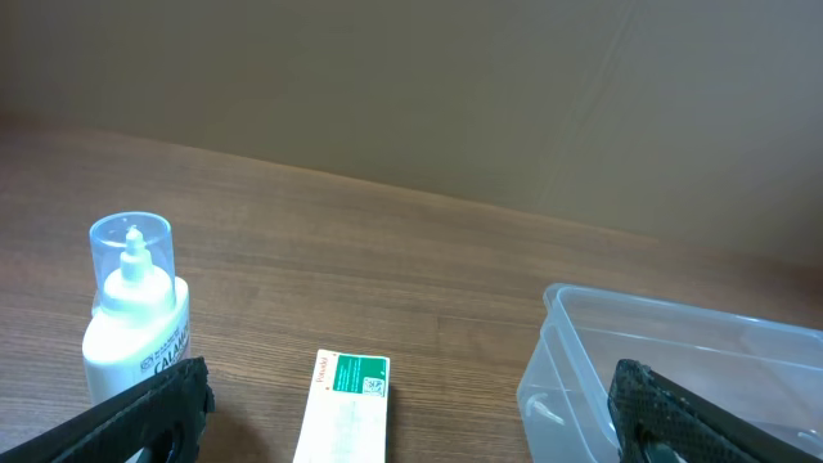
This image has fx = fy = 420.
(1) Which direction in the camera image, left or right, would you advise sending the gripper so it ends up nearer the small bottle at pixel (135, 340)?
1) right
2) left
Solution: 2
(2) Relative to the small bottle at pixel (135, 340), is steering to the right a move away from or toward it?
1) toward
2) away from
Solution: 2
